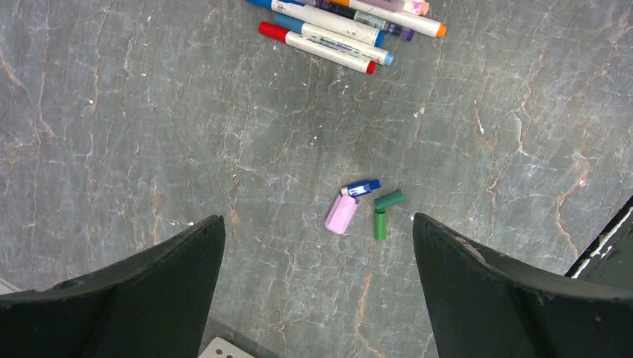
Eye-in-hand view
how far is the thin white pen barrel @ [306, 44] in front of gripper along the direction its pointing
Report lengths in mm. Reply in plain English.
The fingertips would draw level with the thin white pen barrel @ [306, 44] after a forward move of 218 millimetres.
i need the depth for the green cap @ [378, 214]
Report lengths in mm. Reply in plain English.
The green cap @ [378, 214] sits 333 millimetres from the camera.
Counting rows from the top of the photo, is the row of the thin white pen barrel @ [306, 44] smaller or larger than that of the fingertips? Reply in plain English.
The row number is smaller for the thin white pen barrel @ [306, 44].
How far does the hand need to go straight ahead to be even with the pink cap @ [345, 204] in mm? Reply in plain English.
The axial distance from the jaws to the pink cap @ [345, 204] is 110 millimetres.
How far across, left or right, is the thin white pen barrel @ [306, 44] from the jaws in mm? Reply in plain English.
With respect to the gripper tips, the lateral displacement of the thin white pen barrel @ [306, 44] is 11 millimetres left.
